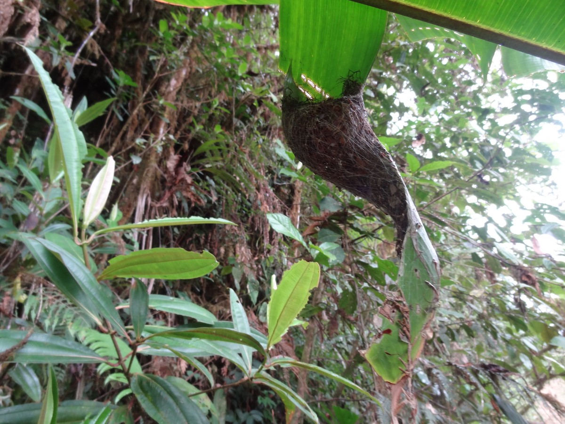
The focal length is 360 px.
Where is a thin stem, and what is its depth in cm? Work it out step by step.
Location: (221, 387)
Edge pixels: (188, 396), (250, 379)
Apparent size = √((250 − 188)² + (396 − 379)²) = 64 px
Actual size ≈ 6.1 cm
Distance = focal length × actual size / apparent size = 360 × 6.1 / 64 = 34.3 cm
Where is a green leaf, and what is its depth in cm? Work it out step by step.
Location: (64, 138)
Edge pixels: (28, 48), (76, 233)
Apparent size = √((76 − 28)² + (233 − 48)²) = 191 px
Actual size ≈ 16.6 cm
Distance = focal length × actual size / apparent size = 360 × 16.6 / 191 = 31.3 cm
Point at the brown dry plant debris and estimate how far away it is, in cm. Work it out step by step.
Location: (347, 150)
Edge pixels: (289, 90), (406, 226)
Apparent size = √((406 − 289)² + (226 − 90)²) = 179 px
Actual size ≈ 16.0 cm
Distance = focal length × actual size / apparent size = 360 × 16.0 / 179 = 32.2 cm
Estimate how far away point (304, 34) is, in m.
0.277
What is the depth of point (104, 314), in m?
0.314
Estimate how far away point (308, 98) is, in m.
0.318
